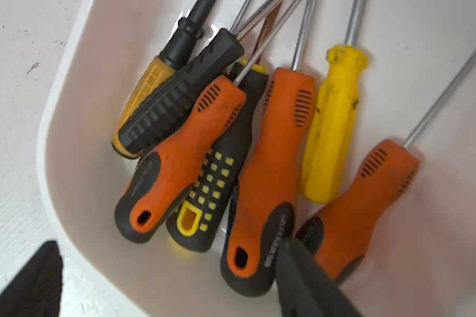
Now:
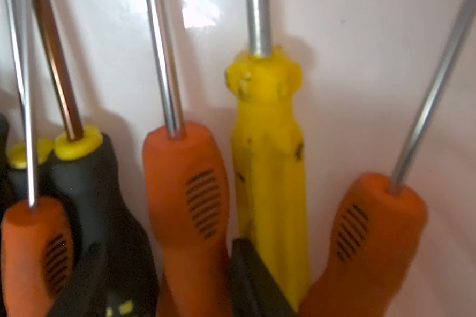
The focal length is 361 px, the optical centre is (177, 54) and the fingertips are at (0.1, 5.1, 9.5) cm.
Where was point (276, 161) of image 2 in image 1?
[343, 101]
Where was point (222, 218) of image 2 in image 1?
[307, 120]
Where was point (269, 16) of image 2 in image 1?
[358, 31]
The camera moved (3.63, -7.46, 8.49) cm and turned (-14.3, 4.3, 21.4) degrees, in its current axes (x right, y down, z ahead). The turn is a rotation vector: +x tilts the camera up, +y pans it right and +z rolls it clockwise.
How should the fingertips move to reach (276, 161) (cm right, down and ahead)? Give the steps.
In image 1: (343, 101)
Lens distortion: small
Without the rotation = (343, 101) rotated by (14.3, -4.3, -21.4) degrees = (303, -46)
Parallax in y = -46 - 161 = -207 px
Pixels from centre = -46 - 54 = -100 px
Depth = (focal length · move down - pixels from centre · move ahead) / parallax = (361 · (-7.46) - (-100) · 8.49) / (-207) = (-2693.06 - (-849)) / (-207) = -1844.06 / (-207) = 8.9 cm
Right of the camera = (x - centre x) · depth / focal length = (276 - 177) · 8.9 / 361 = 2.4 cm
Down from the camera = (y - centre y) · depth / focal length = (161 - 54) · 8.9 / 361 = 2.6 cm
From the fingertips = (right, down, depth) - fingertips = (2.4, 2.6, 8.9) - (0.1, 5.1, 9.5) = (2.3, -2.5, -0.6) cm
Between the fingers? no
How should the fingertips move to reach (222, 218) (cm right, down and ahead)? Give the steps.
In image 1: (307, 120)
Lens distortion: small
Without the rotation = (307, 120) rotated by (14.3, -4.3, -21.4) degrees = (276, -15)
Parallax in y = -15 - 218 = -233 px
Pixels from centre = -15 - 54 = -69 px
Depth = (focal length · move down - pixels from centre · move ahead) / parallax = (361 · (-7.46) - (-69) · 8.49) / (-233) = (-2693.06 - (-585.81)) / (-233) = -2107.25 / (-233) = 9.0 cm
Right of the camera ≈ 1.1 cm
Down from the camera ≈ 3.8 cm
From the fingertips = (right, down, depth) - fingertips = (1.1, 3.8, 9.0) - (0.1, 5.1, 9.5) = (1.0, -1.3, -0.5) cm
Between the fingers? maybe
